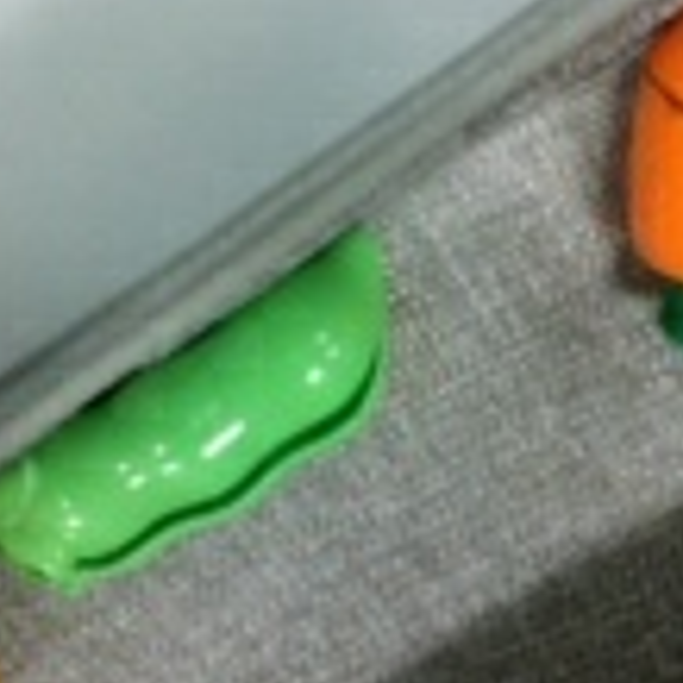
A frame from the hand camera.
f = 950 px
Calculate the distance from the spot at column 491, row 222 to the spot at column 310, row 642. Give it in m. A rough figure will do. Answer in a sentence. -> A string stretched from the spot at column 491, row 222 to the spot at column 310, row 642 would measure 0.09 m.
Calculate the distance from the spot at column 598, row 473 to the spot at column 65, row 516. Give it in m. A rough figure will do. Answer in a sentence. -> A string stretched from the spot at column 598, row 473 to the spot at column 65, row 516 would measure 0.10 m.
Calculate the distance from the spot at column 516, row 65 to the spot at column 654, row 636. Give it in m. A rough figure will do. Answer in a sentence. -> A string stretched from the spot at column 516, row 65 to the spot at column 654, row 636 would measure 0.13 m.
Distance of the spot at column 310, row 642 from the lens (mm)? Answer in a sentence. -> Along the camera's viewing axis, the spot at column 310, row 642 is 197 mm out.
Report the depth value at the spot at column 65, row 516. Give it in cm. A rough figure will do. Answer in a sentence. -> The spot at column 65, row 516 sits 17 cm from the camera.
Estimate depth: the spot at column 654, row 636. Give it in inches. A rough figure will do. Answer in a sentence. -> Relative to the camera, the spot at column 654, row 636 sits at a depth of 8 in.
